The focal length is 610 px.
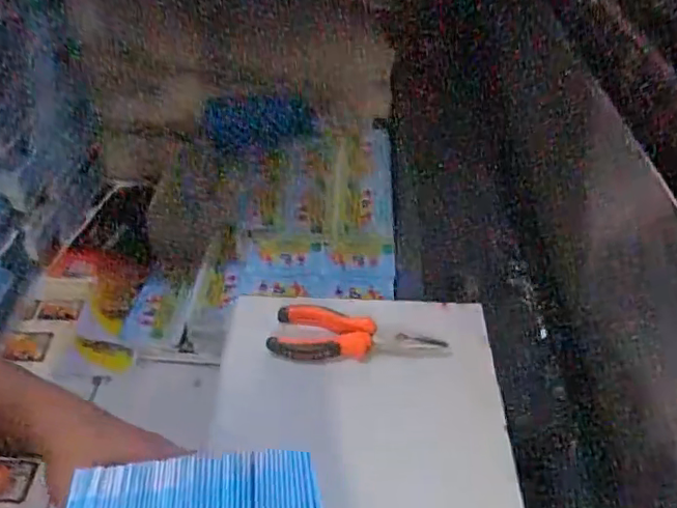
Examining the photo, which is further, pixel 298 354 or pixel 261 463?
pixel 298 354

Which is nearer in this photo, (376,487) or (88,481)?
(88,481)

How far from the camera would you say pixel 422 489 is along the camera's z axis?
606 mm

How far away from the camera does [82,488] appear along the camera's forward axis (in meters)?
0.344

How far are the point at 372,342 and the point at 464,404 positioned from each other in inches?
4.17

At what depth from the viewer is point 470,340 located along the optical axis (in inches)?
21.82

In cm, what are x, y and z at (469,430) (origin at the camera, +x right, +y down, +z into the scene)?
(12.4, 16.8, 57.5)

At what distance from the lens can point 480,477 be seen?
58.6 centimetres

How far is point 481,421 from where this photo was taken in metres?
0.570

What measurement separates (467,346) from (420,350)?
0.043m

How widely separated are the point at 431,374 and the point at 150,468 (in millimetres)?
287

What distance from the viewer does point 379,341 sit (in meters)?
0.560

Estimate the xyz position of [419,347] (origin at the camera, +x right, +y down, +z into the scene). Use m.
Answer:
(0.074, 0.087, 0.556)

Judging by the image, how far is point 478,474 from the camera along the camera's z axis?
1.922 ft

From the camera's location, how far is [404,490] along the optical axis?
0.608 metres

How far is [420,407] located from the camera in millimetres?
578

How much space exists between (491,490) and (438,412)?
0.311ft

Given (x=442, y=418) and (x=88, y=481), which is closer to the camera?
(x=88, y=481)

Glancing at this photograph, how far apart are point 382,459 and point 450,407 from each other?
0.297 ft

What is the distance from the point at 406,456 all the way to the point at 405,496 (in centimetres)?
4.3

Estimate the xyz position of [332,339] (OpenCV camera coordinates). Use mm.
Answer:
(-6, 81, 566)
